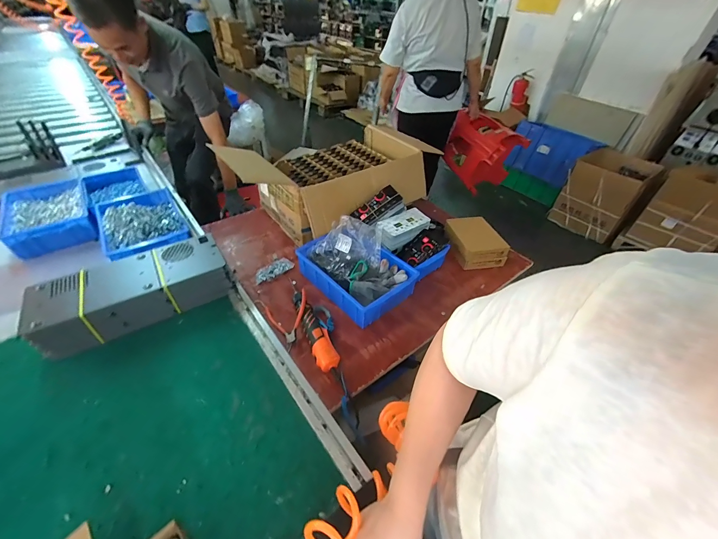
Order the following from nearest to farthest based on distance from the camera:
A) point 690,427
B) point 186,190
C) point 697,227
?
point 690,427
point 186,190
point 697,227

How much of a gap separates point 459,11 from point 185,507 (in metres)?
2.10

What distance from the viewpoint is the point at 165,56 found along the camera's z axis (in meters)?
1.19

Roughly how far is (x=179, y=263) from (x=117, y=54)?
34.55 inches

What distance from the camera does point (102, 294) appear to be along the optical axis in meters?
0.67

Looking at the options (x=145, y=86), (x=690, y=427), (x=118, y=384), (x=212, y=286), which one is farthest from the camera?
(x=145, y=86)

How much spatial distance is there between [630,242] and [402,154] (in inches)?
79.54

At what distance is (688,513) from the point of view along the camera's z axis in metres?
0.14

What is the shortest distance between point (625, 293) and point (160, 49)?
156.6 cm

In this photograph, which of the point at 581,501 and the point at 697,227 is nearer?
the point at 581,501

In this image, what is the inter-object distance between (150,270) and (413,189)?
821 millimetres

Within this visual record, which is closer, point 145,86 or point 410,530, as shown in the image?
point 410,530

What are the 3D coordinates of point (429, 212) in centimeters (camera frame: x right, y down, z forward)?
(26.7, -21.6, 118.9)

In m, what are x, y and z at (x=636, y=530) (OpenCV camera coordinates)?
(0.136, 0.128, 0.153)

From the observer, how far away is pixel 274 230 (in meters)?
1.10

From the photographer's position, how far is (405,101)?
172.6 centimetres

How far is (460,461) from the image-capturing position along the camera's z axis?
369 millimetres

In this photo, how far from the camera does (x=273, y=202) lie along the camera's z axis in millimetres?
1005

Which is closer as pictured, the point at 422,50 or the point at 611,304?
the point at 611,304

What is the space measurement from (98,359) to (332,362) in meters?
0.48

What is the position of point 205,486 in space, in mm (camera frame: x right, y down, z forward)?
(-245, 347, 500)

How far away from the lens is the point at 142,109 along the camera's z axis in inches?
59.79

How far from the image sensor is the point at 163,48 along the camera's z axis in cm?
115.1
